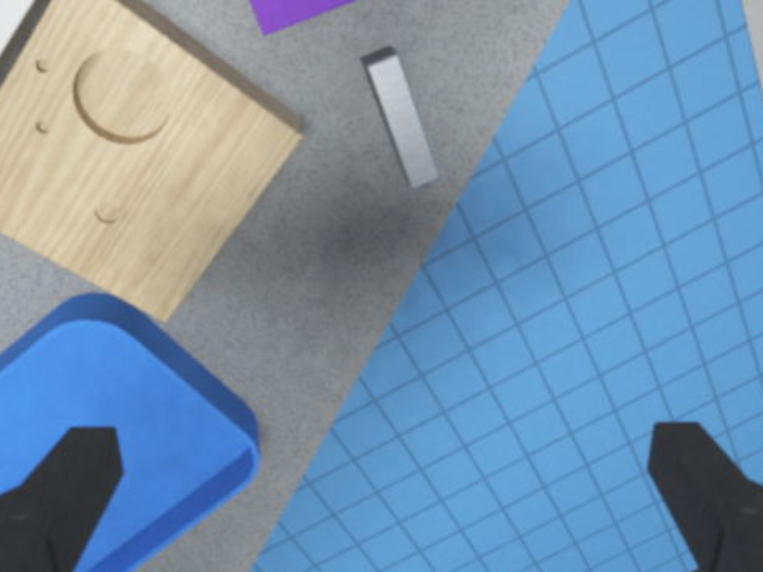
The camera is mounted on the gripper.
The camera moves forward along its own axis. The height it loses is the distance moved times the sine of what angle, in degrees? Approximately 62°.
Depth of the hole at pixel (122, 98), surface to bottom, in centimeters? Approximately 1 cm.
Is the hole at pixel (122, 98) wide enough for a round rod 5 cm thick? No.
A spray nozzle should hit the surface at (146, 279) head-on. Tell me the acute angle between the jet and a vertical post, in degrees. Approximately 0°.
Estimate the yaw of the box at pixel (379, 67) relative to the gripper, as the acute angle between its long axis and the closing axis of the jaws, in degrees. Approximately 70°.
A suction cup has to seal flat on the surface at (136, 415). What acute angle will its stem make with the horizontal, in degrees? Approximately 90°.
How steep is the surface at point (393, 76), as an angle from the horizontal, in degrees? Approximately 1°.
